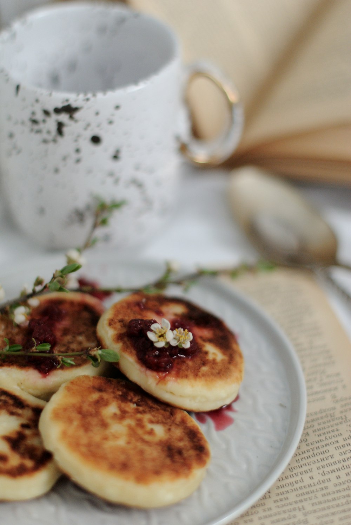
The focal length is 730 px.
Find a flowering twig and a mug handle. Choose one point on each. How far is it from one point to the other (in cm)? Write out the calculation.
Flowering twig: at (184, 278), depth ≈ 34.2 cm
Mug handle: at (234, 129), depth ≈ 38.5 cm
Gap in the image plane ≈ 8.2 cm
Depth gap = 38.5 − 34.2 = 4.3 cm
Distance = √(gap in the image plane² + depth gap²) = √(8.2² + 4.3²) = 9.3 cm
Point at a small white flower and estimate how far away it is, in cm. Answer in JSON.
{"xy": [160, 334], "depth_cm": 27.3}
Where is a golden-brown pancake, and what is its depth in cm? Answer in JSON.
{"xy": [124, 442], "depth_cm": 25.6}
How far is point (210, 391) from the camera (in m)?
0.275
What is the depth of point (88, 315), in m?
0.306
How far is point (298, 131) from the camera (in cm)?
41.2
